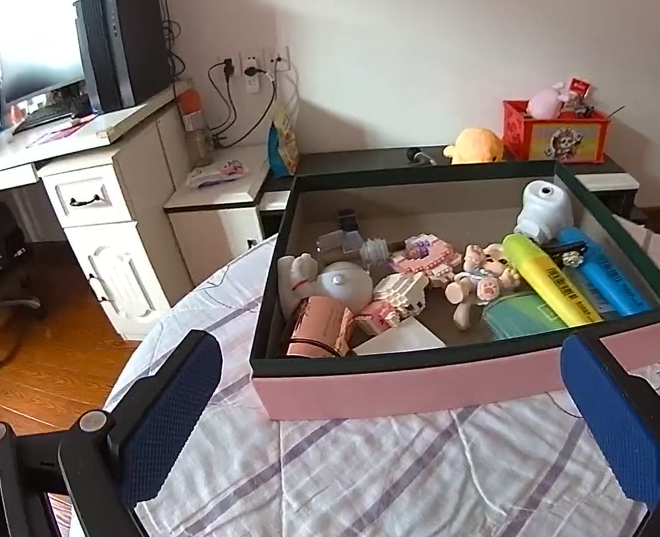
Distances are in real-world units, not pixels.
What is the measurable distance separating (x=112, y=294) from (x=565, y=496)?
51.59 inches

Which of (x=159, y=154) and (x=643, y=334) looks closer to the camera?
(x=643, y=334)

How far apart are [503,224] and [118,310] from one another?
4.068ft

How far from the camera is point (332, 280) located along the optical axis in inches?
11.22

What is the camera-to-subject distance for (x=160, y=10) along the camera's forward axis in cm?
107.5

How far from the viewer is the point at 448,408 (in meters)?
0.242

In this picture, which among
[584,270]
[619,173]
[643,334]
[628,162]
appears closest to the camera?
[643,334]

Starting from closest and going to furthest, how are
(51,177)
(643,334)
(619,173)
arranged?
(643,334)
(51,177)
(619,173)

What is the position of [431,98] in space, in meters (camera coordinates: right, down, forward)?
(0.335, -0.571, 1.266)

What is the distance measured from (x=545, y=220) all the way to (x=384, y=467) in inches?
9.80

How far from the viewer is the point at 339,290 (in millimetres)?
285

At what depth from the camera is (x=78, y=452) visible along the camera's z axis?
65 millimetres

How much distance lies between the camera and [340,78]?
4.110 ft

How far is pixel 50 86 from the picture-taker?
3.823ft

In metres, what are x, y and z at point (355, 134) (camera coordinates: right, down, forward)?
(0.084, -0.463, 1.368)

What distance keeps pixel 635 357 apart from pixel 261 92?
4.339ft

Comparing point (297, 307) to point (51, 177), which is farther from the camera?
point (51, 177)

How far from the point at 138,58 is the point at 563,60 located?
1.407 metres

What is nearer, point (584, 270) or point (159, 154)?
point (584, 270)

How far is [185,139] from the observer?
1.260m

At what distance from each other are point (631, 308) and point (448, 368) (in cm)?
13.3

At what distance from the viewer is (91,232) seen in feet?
3.430

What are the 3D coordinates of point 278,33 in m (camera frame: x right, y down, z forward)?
(-0.191, -0.753, 1.177)
